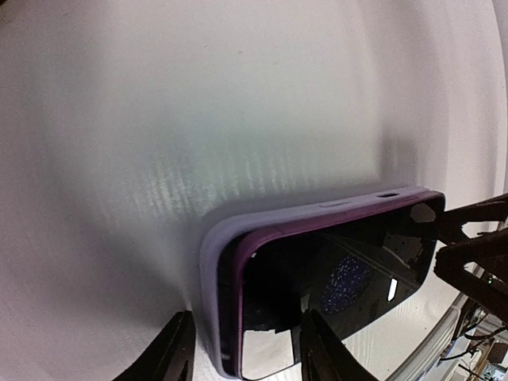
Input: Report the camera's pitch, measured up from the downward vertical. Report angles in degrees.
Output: 31
